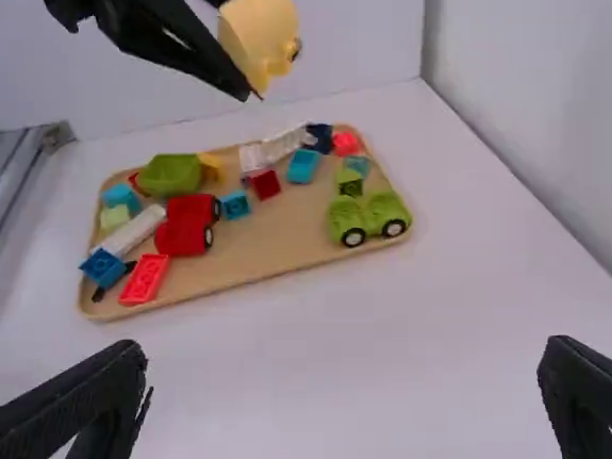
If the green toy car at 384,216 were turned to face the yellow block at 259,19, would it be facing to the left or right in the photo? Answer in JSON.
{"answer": "left"}

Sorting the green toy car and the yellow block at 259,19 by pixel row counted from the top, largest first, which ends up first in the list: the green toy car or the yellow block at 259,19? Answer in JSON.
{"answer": "the green toy car"}

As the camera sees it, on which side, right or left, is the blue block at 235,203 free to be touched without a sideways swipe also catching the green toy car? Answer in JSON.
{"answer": "left"}

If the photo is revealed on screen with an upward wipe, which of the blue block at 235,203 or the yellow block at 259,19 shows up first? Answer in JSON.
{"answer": "the blue block"}

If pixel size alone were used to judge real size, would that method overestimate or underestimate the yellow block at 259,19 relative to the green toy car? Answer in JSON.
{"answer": "overestimate"}

